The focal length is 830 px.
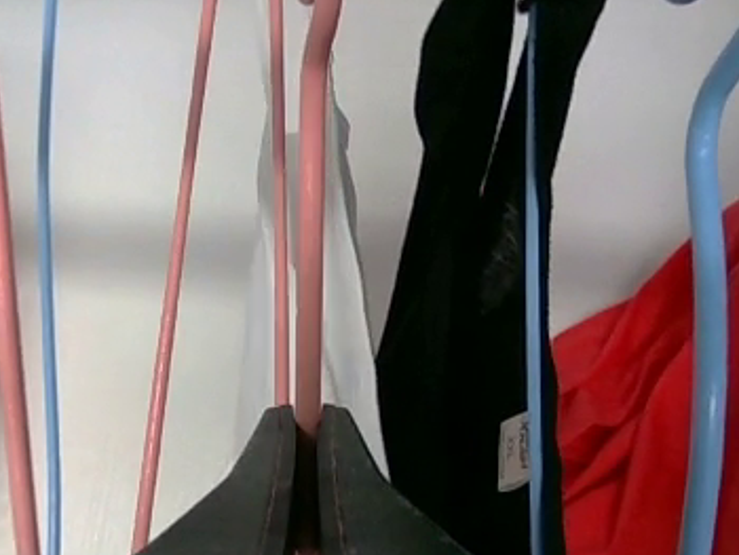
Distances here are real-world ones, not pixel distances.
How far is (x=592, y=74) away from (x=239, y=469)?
0.525 metres

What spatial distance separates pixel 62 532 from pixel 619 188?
424 millimetres

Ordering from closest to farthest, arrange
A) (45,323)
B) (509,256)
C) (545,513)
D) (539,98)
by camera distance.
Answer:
(545,513), (539,98), (509,256), (45,323)

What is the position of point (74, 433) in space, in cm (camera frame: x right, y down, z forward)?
(-19.5, 10.3, 52.7)

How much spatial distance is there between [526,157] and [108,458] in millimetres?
369

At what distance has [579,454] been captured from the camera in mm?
466

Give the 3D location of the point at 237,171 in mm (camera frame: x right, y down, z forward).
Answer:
(-93, -73, 577)

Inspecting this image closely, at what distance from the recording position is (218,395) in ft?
1.735

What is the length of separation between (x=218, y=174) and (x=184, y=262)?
2.69 inches

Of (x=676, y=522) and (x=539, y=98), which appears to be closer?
(x=539, y=98)

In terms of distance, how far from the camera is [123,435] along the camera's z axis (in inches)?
20.66

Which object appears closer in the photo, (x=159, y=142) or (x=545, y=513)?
(x=545, y=513)

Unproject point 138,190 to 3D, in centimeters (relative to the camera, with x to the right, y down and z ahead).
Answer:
(-16.4, -6.1, 57.9)

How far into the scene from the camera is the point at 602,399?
476 millimetres

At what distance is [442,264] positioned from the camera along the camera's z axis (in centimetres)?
31.3

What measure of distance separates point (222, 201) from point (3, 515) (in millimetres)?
256

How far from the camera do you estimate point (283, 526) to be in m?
0.090

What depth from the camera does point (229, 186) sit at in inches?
22.61

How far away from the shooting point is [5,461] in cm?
52.4

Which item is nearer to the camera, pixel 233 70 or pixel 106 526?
pixel 106 526

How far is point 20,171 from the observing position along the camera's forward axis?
0.590 meters

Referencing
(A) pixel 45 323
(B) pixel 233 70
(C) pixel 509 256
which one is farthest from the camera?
(B) pixel 233 70

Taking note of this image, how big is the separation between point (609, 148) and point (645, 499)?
0.234 metres
